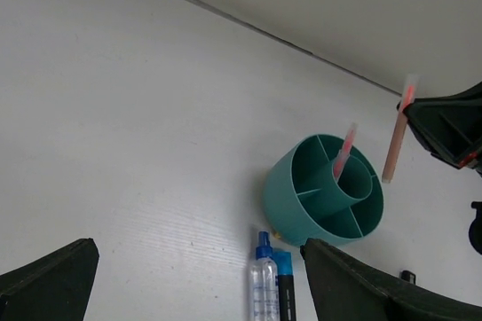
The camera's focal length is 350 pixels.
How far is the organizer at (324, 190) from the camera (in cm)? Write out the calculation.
Real size ≈ 14.0 cm
Edge pixels: (282, 157), (363, 237)
Size in the image = sqrt((363 - 282)^2 + (237 - 157)^2) = 114 px
Distance from the camera = focal length * real size / size in the image = 350 * 14.0 / 114 = 43.0 cm
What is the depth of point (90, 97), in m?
0.456
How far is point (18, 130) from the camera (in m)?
0.407
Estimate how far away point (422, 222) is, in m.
0.616
